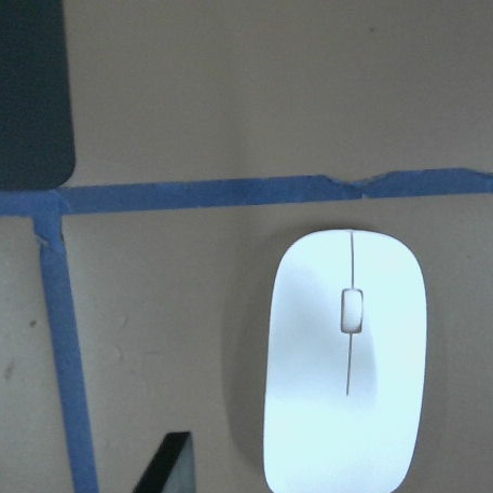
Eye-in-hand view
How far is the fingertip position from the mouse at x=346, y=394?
around 4 centimeters
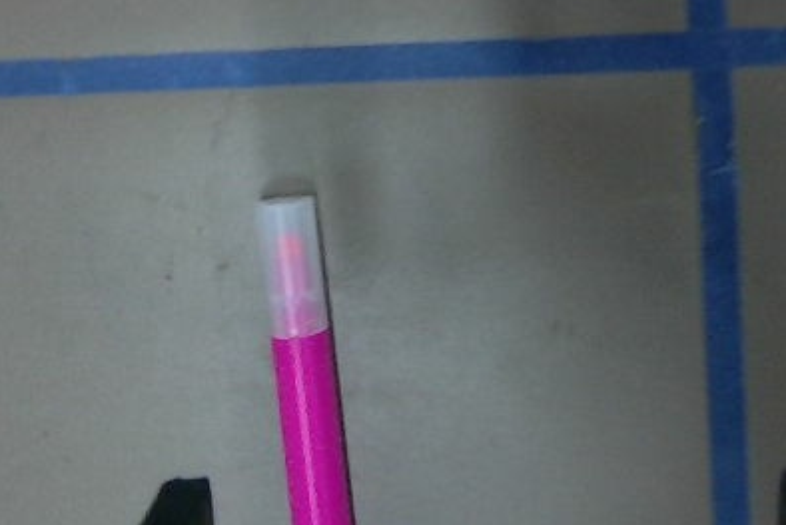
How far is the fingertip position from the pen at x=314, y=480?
around 9 centimeters
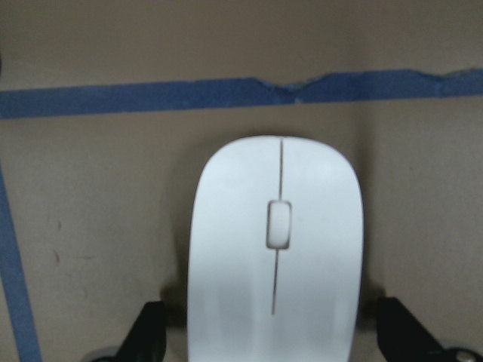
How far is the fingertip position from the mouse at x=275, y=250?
around 4 centimeters
